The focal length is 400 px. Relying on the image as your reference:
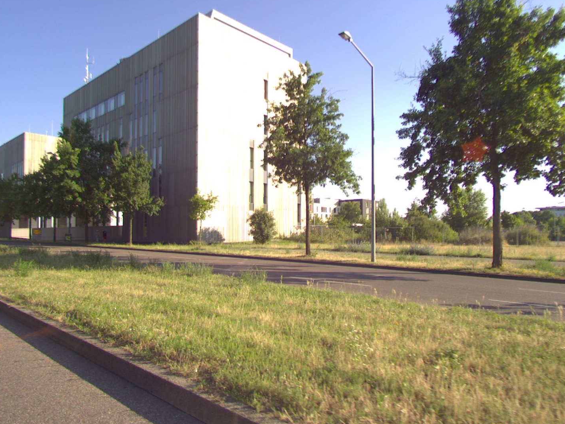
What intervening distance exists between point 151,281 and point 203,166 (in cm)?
3303

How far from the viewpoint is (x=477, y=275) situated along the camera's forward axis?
14.8 meters

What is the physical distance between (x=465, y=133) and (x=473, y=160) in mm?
1162

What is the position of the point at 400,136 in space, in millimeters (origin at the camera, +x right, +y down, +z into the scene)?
(5509, -3430, 18688)

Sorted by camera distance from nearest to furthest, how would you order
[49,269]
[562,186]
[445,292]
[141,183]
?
[445,292] < [49,269] < [562,186] < [141,183]

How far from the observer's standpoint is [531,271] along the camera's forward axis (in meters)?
16.6

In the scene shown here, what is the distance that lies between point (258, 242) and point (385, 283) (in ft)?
92.7

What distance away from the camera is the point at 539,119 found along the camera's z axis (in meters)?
12.8

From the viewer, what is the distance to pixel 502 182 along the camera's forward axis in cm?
1578

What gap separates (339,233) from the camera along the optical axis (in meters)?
55.5

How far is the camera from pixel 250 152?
46.8 metres

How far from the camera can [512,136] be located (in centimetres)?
1486

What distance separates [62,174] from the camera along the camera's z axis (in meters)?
39.3

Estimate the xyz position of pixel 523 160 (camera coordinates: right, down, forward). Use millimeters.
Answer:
(8865, -1841, 14760)

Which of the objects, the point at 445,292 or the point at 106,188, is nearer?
the point at 445,292

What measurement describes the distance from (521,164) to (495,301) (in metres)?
7.36

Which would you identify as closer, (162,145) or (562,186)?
(562,186)

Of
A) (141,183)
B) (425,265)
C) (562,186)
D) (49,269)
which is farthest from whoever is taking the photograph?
(141,183)

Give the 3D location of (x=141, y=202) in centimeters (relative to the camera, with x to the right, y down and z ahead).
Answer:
(-1282, -81, 3583)

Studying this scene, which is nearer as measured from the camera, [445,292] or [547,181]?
[445,292]

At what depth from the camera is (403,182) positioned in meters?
19.8

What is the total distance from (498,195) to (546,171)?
6.83ft

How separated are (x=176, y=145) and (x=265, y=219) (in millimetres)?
12835
